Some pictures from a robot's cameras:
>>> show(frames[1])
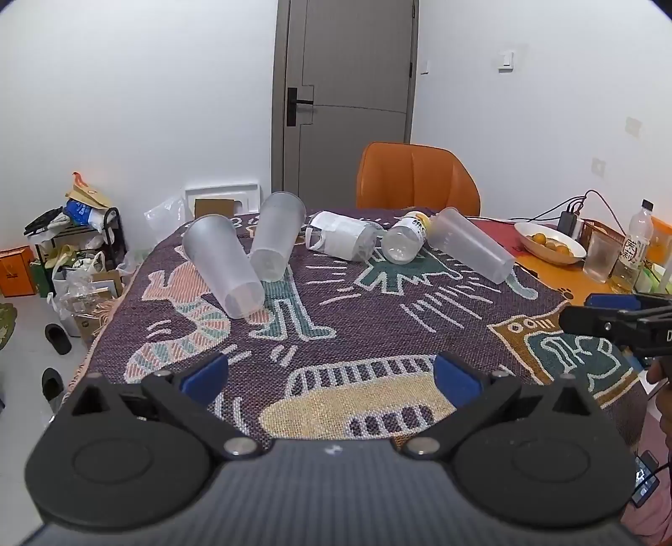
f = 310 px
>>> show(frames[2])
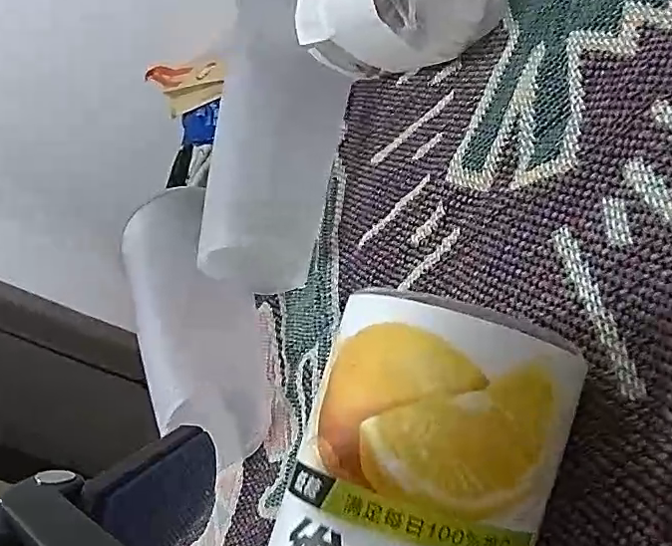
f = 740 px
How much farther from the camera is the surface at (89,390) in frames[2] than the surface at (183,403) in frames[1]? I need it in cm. 293.3 centimetres
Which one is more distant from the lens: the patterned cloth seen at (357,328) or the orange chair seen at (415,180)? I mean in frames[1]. the orange chair
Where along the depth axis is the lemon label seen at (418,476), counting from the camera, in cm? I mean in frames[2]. 14.9 centimetres
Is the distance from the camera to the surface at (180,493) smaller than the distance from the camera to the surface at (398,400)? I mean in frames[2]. yes
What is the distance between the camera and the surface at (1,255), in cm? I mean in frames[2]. 278.7 centimetres
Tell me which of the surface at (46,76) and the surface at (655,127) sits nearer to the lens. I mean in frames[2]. the surface at (655,127)
